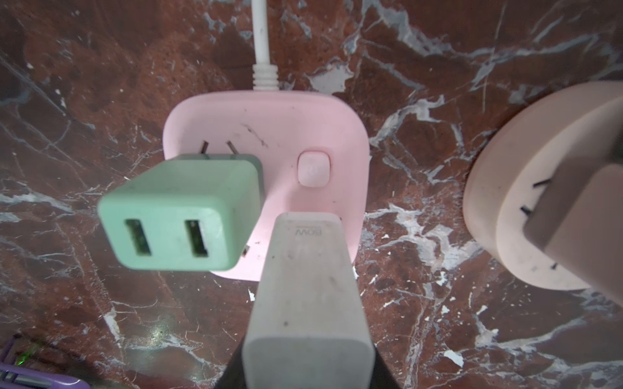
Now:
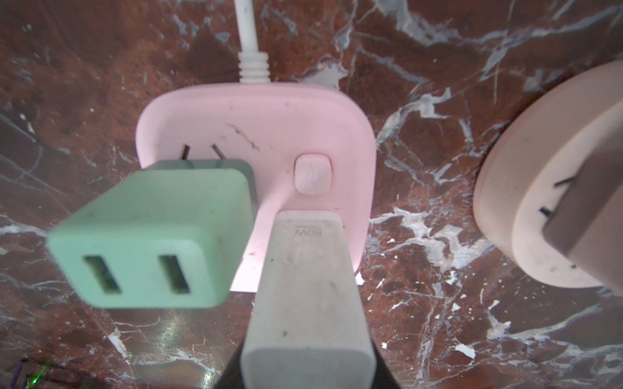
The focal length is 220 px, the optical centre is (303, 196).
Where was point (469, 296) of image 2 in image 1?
[458, 299]
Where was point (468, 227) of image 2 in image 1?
[458, 228]
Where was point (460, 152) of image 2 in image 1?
[452, 155]
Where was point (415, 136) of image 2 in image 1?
[411, 137]
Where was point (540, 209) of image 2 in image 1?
[521, 208]
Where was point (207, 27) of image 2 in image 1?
[233, 25]
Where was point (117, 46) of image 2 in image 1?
[152, 35]
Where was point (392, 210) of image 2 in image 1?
[388, 206]
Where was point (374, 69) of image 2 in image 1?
[377, 73]
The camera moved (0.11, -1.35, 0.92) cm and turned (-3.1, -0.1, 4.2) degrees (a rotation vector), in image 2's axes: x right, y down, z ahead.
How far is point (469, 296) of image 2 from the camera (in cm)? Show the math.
Match in image 1: (458, 299)
Lens distortion: small
Without the rotation = (458, 299) rotated by (3.1, 0.1, -4.2) degrees = (462, 274)
Parallax in y = 274 - 296 = -22 px
Pixels from centre = 274 - 196 = 78 px
Depth = (focal length * move down - pixels from centre * move ahead) / parallax = (220 * (-1.35) - 78 * 0.92) / (-22) = (-297 - 71.76) / (-22) = -368.76 / (-22) = 16.8 cm
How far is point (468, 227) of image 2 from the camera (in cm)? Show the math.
Match in image 1: (458, 228)
Lens distortion: small
Without the rotation = (458, 228) rotated by (3.1, 0.1, -4.2) degrees = (459, 205)
Parallax in y = 205 - 227 = -22 px
Pixels from centre = 205 - 196 = 9 px
Depth = (focal length * move down - pixels from centre * move ahead) / parallax = (220 * (-1.35) - 9 * 0.92) / (-22) = (-297 - 8.28) / (-22) = -305.28 / (-22) = 13.9 cm
